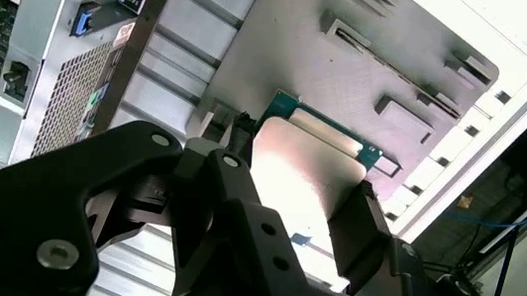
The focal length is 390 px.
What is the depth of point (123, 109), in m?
0.37
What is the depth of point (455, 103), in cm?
34.0
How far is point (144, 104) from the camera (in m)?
0.37
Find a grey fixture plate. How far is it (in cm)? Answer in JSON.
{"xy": [281, 49], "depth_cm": 33.9}
